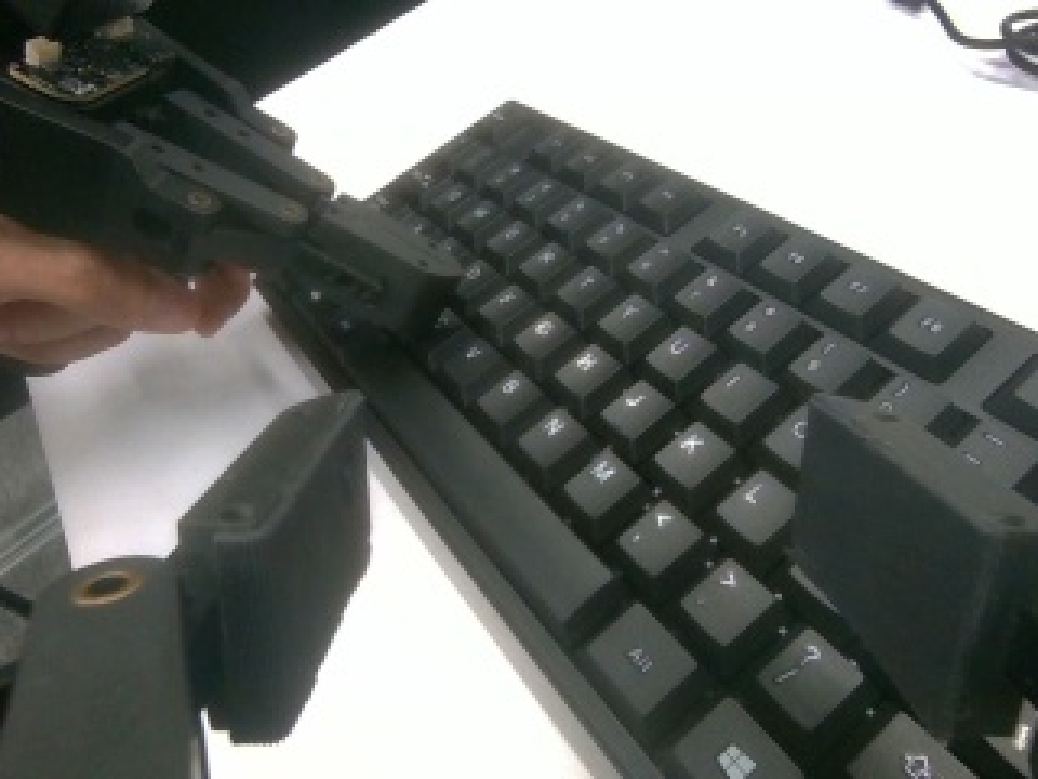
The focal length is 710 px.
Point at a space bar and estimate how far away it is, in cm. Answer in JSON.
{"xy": [562, 582], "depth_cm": 14.9}
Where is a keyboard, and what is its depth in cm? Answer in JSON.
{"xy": [591, 430], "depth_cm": 17.5}
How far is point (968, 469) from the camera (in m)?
0.075
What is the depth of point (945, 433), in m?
0.145
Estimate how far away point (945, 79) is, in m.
0.248
